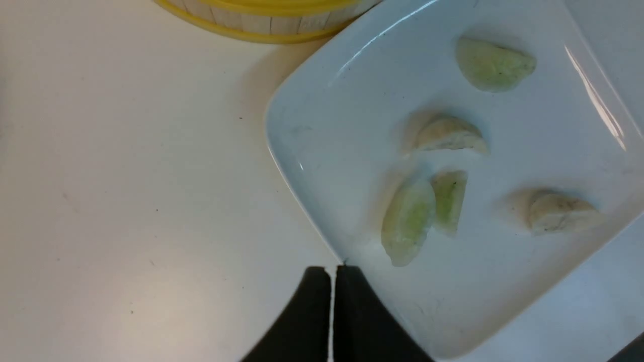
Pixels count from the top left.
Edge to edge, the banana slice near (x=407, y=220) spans 3.2 centimetres.
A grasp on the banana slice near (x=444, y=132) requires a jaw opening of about 2.3 centimetres.
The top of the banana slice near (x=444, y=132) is 2.7 centimetres above the table.
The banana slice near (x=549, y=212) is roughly 2.7 centimetres across.
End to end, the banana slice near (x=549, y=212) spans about 4.8 centimetres.
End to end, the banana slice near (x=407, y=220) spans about 6.1 centimetres.
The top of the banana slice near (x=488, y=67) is 2.5 centimetres above the table.
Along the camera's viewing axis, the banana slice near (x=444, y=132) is 31.2 centimetres out.
